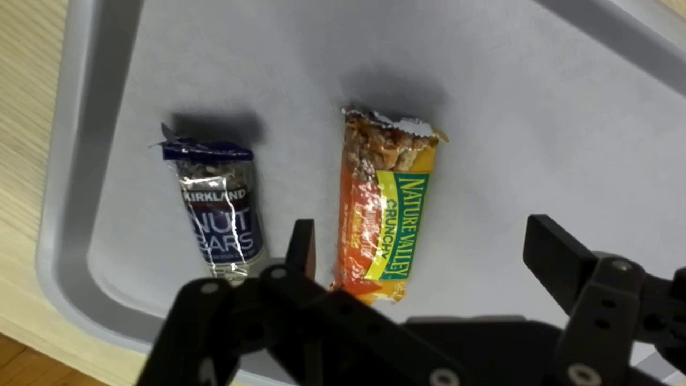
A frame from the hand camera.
required jaw opening for the Kirkland nut bar: 35 millimetres
depth to the tray: 194 millimetres
measured depth of the Kirkland nut bar: 195 millimetres
